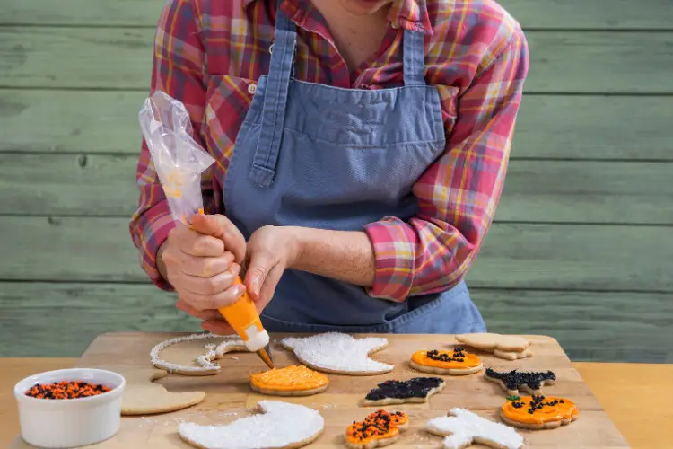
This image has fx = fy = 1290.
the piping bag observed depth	1.31 m
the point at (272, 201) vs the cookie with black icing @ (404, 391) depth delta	0.22 m
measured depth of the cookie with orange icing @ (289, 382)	1.33 m
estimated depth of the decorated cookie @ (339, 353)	1.42 m
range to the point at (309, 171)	1.52 m
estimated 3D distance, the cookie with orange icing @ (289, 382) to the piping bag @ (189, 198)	0.21 m
